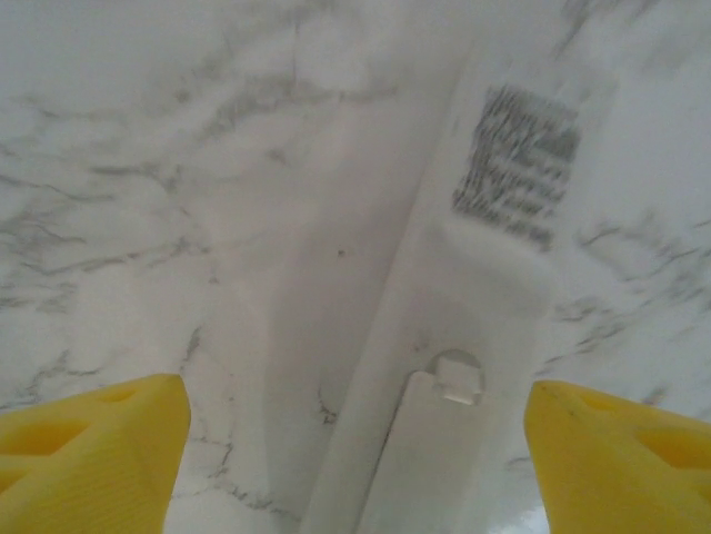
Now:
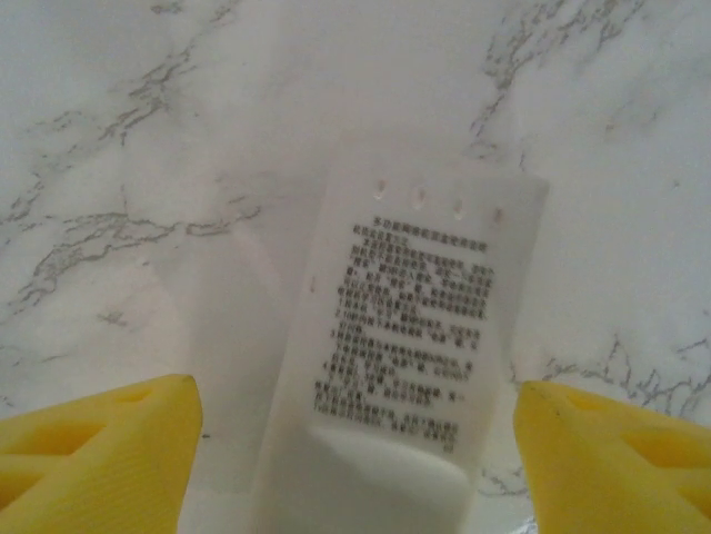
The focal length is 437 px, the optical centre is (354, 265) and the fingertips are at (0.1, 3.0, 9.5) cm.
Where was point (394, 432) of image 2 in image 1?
[508, 231]
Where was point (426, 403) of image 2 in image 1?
[533, 212]
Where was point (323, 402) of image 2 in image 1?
[460, 204]
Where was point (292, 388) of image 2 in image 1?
[436, 197]
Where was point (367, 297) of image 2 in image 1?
[494, 137]
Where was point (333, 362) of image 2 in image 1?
[469, 177]
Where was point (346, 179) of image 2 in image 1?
[484, 58]
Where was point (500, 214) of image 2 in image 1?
[588, 94]
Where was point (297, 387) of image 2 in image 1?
[440, 193]
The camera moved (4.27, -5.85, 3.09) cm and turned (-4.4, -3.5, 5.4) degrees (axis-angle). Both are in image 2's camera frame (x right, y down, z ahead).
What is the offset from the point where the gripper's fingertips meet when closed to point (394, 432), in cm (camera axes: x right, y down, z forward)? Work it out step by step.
In image 1: (508, 231)
Lens distortion: small
Without the rotation = (508, 231) rotated by (4.4, 3.5, -5.4) degrees = (535, 180)
Disparity in y = 180 − 432 = -252 px
Pixels from centre = 180 − 265 = -85 px
Depth = (focal length × move down − pixels from centre × move ahead) / disparity = (437 × (-5.85) − (-85) × 3.09) / (-252) = (-2556.45 − (-262.65)) / (-252) = -2293.8 / (-252) = 9.1 cm
Right of the camera = (x − centre x) × depth / focal length = (394 − 354) × 9.1 / 437 = 0.8 cm
Down from the camera = (y − centre y) × depth / focal length = (432 − 265) × 9.1 / 437 = 3.5 cm
Offset = (right, down, depth) − fingertips = (0.8, 3.5, 9.1) − (0.1, 3.0, 9.5) = (0.7, 0.5, -0.4) cm
If I closed now, would that point be between the fingertips? yes
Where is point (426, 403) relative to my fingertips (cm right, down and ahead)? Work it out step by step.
In image 1: (533, 212)
Lens distortion: small
Without the rotation = (533, 212) rotated by (4.4, 3.5, -5.4) degrees = (560, 157)
Disparity in y = 157 − 403 = -246 px
Pixels from centre = 157 − 265 = -108 px
Depth = (focal length × move down − pixels from centre × move ahead) / disparity = (437 × (-5.85) − (-108) × 3.09) / (-246) = (-2556.45 − (-333.72)) / (-246) = -2222.73 / (-246) = 9.0 cm
Right of the camera = (x − centre x) × depth / focal length = (426 − 354) × 9.0 / 437 = 1.5 cm
Down from the camera = (y − centre y) × depth / focal length = (403 − 265) × 9.0 / 437 = 2.8 cm
Offset = (right, down, depth) − fingertips = (1.5, 2.8, 9.0) − (0.1, 3.0, 9.5) = (1.4, -0.2, -0.5) cm
If I closed now, would that point be between the fingertips? yes
